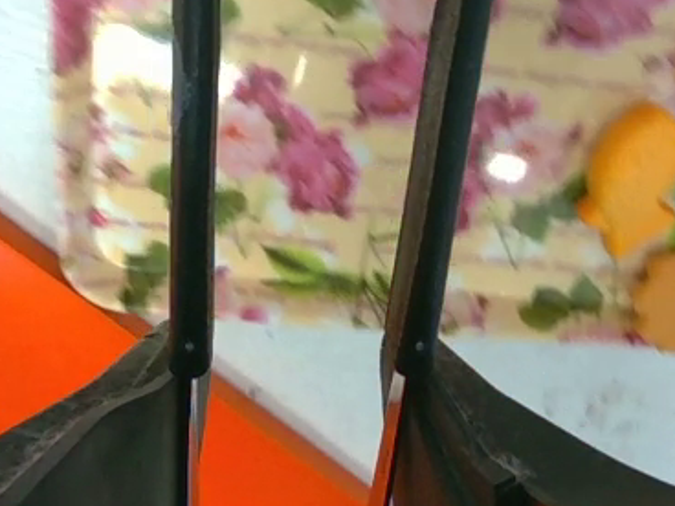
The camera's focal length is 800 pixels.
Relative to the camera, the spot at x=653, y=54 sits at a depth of 277 mm.
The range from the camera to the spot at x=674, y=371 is 355 mm.
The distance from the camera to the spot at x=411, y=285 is 122 mm.
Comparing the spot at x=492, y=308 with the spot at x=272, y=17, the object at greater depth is the spot at x=492, y=308.
